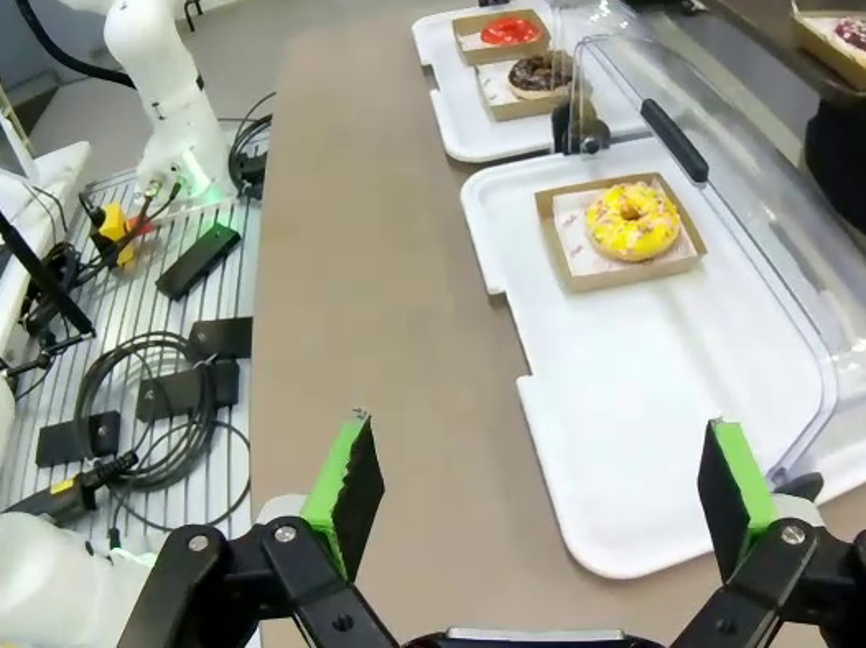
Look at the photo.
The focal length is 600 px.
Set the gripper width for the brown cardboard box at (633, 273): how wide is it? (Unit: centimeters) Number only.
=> 14.5
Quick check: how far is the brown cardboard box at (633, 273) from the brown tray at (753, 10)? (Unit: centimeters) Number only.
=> 37.4
